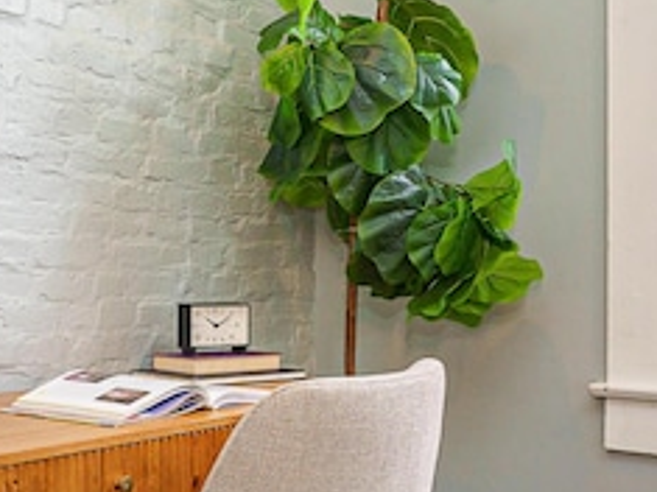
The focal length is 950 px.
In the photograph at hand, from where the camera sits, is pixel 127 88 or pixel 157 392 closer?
pixel 157 392

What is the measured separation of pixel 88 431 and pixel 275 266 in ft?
4.57

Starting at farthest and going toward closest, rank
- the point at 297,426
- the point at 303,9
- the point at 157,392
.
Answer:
the point at 303,9, the point at 157,392, the point at 297,426

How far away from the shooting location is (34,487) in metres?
1.18

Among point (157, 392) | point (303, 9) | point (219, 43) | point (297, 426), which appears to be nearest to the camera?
point (297, 426)

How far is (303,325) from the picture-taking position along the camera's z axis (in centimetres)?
280

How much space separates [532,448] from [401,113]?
899 mm

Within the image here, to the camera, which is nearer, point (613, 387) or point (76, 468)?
point (76, 468)

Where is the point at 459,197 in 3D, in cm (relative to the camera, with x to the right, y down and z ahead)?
(28, -10, 225)

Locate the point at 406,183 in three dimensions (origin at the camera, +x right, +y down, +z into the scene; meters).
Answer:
(0.16, -0.14, 2.25)

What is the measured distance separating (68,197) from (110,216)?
0.14 metres

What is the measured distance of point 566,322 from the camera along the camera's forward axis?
244 cm

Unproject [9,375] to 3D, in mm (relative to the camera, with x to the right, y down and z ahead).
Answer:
(-650, 262, 1843)

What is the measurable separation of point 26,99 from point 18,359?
1.76 ft

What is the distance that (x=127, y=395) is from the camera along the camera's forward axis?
149 centimetres

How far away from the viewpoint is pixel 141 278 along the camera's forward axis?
221 cm

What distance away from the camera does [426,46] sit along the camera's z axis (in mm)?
2466

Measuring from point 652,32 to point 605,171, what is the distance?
0.31 meters

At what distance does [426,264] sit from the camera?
7.21ft

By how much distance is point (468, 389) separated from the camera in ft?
8.39

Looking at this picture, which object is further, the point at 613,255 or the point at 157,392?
the point at 613,255

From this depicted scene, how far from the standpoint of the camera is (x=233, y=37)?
2.56 meters

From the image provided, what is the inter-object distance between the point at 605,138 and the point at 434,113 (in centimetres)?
44
